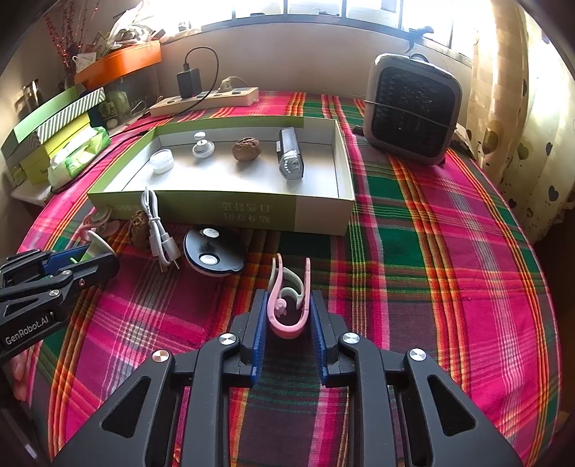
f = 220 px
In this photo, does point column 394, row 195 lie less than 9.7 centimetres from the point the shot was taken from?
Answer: no
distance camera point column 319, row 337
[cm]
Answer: 7.9 centimetres
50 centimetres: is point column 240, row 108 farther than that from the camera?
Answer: no
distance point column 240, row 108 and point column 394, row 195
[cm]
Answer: 32.1 centimetres
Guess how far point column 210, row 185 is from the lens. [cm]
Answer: 19.7 centimetres
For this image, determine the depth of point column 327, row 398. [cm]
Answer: 9.2 centimetres
